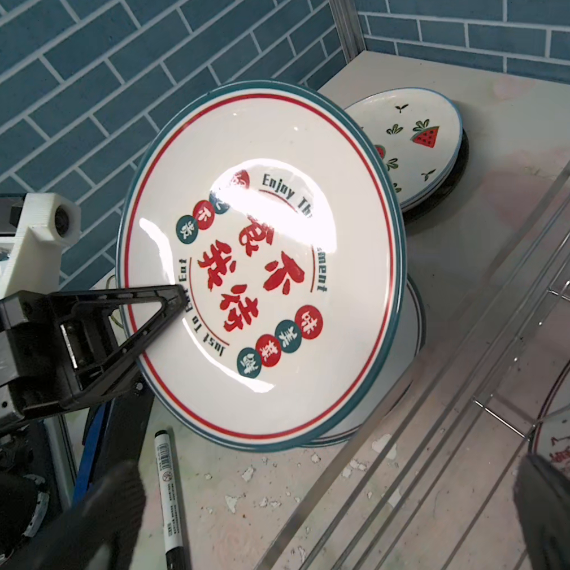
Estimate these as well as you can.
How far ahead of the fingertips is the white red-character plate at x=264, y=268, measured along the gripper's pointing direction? 146mm
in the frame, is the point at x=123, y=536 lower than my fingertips yes
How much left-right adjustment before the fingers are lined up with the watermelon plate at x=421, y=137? right 127mm
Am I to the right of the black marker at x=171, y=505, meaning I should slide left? yes
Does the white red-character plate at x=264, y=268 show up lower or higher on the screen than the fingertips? higher
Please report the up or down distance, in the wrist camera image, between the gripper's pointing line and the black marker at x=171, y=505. down 247mm
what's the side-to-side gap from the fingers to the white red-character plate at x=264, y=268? left 33mm
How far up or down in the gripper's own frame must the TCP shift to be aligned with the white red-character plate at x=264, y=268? down 22mm
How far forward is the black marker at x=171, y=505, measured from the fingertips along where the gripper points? 151mm
